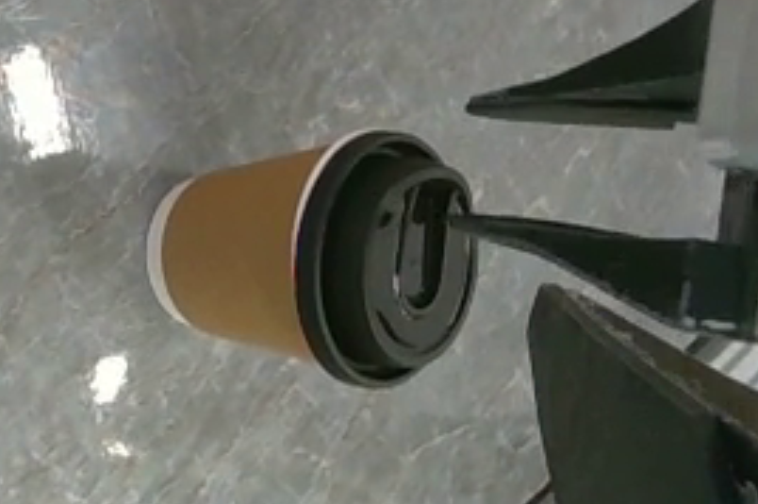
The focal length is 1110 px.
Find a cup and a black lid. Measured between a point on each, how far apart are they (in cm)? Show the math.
Cup: pixel (323, 259), depth ≈ 35.9 cm
Black lid: pixel (386, 276), depth ≈ 36.3 cm
Offset in the image plane ≈ 2.2 cm
Depth offset = 36.3 − 35.9 = 0.4 cm
Total distance = √(offset in the image plane² + depth offset²) = √(2.2² + 0.4²) = 2.2 cm
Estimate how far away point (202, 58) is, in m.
0.459
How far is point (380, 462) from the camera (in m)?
0.535
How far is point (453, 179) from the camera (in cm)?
38.2
